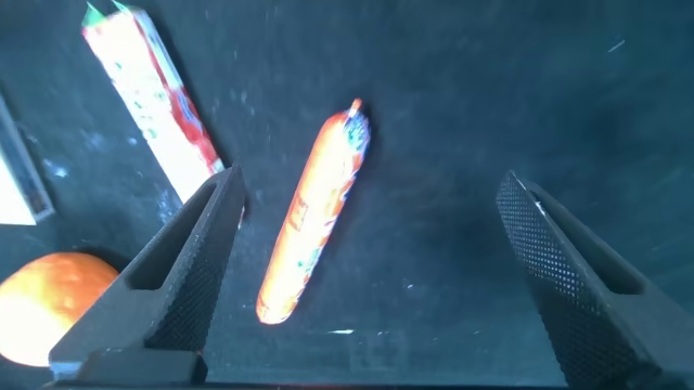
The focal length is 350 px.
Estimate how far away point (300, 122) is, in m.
0.20
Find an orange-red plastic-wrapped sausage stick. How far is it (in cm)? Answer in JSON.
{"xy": [336, 158], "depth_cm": 18.8}
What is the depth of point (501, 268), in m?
0.24
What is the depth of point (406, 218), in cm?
23.0
